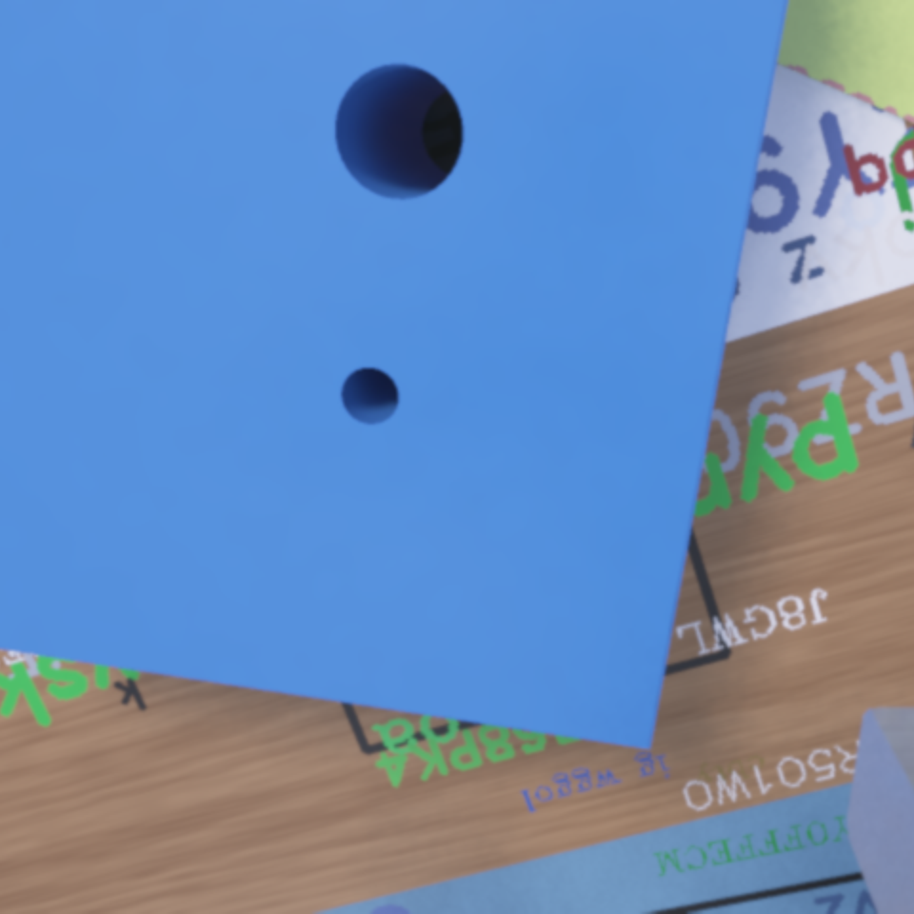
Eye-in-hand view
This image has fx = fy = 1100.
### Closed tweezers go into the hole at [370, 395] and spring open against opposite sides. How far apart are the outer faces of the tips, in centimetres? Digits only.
0.7

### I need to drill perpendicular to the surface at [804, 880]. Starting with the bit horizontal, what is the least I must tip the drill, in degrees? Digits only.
90

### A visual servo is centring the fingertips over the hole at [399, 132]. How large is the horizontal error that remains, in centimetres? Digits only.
4.5

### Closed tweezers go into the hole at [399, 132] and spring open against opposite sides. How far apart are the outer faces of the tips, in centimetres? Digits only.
1.4

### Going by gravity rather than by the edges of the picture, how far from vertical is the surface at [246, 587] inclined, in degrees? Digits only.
90

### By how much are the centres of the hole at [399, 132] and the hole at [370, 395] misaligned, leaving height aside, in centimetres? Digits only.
3.0

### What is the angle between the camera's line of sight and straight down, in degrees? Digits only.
18

